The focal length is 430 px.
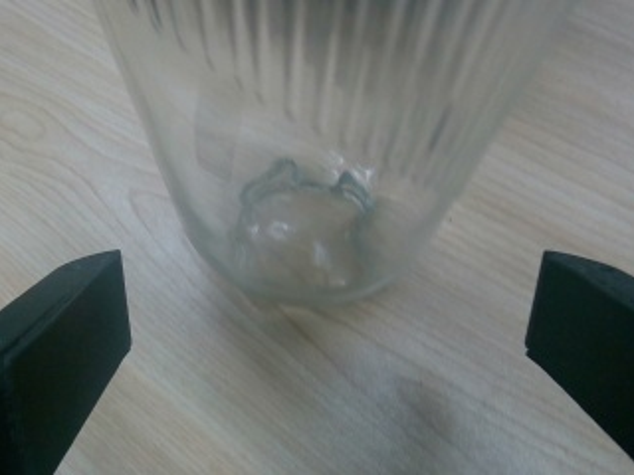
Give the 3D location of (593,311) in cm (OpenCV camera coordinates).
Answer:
(4.8, 1.3, 7.8)

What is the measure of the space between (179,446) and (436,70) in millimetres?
185

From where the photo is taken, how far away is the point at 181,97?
0.188 m

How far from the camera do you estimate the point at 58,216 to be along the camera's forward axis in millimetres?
158

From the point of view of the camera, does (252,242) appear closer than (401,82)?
Yes

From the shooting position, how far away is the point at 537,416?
13.4cm

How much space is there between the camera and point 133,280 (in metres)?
0.147

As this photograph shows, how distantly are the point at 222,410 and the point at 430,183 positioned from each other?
0.372 feet

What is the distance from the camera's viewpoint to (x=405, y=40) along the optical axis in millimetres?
203

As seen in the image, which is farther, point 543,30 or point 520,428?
point 543,30

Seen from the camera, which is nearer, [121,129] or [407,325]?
[407,325]

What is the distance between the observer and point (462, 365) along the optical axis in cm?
14.0

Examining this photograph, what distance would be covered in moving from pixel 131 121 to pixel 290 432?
142 mm

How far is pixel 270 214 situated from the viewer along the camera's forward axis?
6.41 inches

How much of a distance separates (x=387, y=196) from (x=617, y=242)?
85 mm

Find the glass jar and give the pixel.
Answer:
(316, 127)

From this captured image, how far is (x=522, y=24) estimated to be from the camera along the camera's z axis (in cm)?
22.2

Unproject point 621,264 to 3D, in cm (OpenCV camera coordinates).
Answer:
(10.8, 1.0, 16.0)
